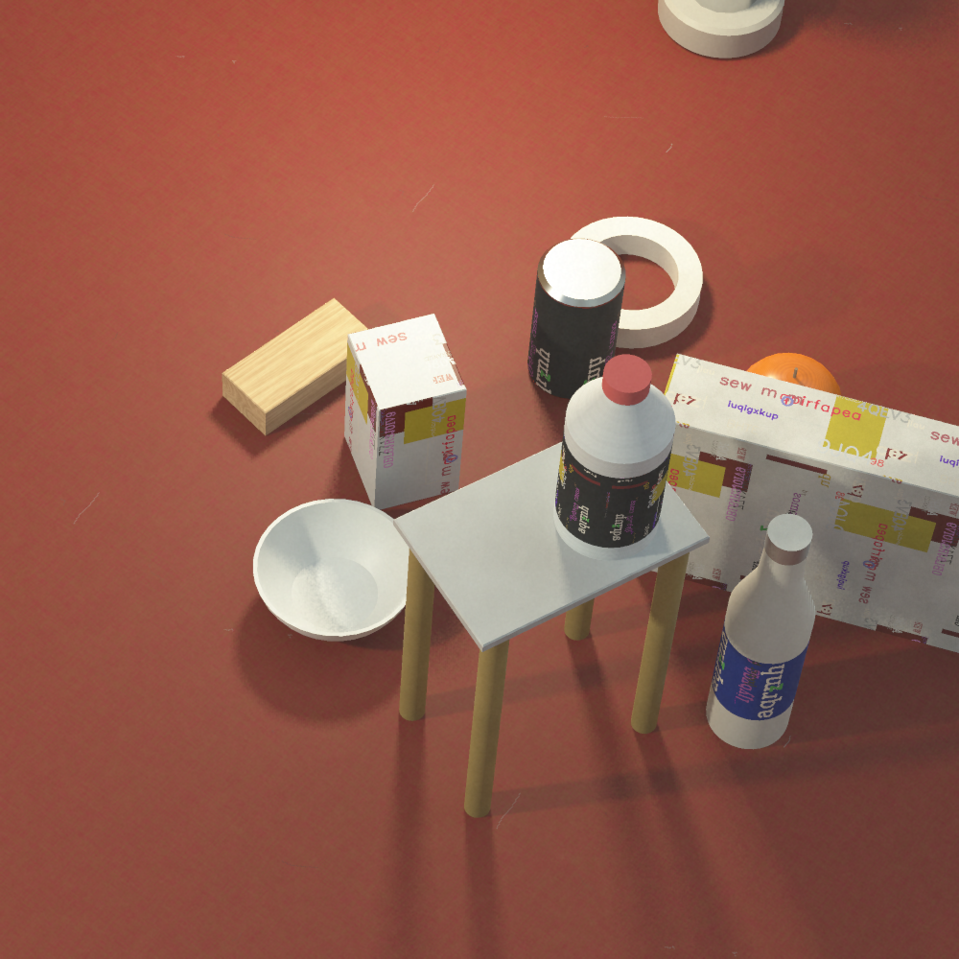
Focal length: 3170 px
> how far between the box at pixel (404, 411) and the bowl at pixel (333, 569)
approximately 14 cm
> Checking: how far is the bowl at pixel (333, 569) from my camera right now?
approximately 234 cm
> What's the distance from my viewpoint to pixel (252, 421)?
approximately 241 cm
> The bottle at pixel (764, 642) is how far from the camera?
approximately 216 cm
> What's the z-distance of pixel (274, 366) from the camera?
approximately 241 cm
